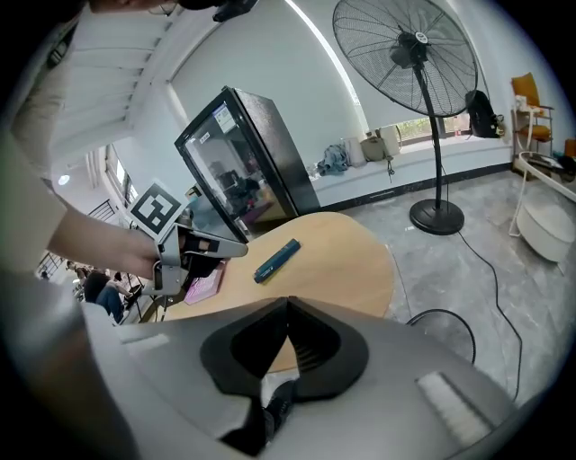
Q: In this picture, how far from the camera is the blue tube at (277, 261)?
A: The blue tube at (277, 261) sits about 386 millimeters away.
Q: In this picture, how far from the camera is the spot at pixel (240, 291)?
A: The spot at pixel (240, 291) sits about 382 millimeters away.
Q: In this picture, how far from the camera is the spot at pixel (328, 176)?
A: The spot at pixel (328, 176) sits about 1157 millimeters away.
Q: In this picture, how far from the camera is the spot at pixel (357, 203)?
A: The spot at pixel (357, 203) sits about 1236 millimeters away.
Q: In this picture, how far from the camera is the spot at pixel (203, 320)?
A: The spot at pixel (203, 320) sits about 65 millimeters away.
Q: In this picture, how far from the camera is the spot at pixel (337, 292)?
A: The spot at pixel (337, 292) sits about 251 millimeters away.
